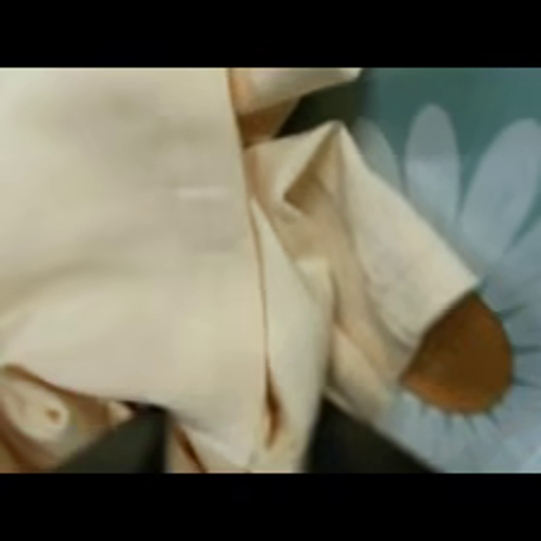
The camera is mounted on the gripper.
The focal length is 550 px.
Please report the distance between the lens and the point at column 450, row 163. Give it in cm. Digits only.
13.3
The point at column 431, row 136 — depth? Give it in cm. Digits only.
13.4
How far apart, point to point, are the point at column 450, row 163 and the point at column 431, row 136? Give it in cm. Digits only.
0.8
